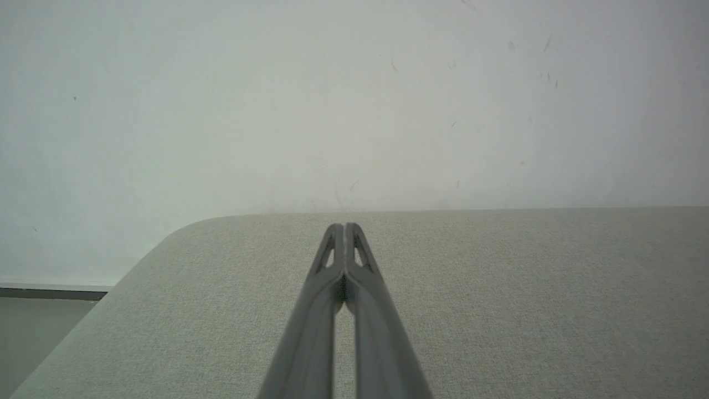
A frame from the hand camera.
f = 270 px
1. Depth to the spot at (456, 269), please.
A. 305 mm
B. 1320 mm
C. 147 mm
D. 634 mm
A
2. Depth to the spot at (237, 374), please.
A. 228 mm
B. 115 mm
A
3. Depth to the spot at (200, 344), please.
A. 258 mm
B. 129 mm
A
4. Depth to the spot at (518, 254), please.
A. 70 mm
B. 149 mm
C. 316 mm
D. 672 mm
C
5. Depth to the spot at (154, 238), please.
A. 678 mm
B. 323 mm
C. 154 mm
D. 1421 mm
A
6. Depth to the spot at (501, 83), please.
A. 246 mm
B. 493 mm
B
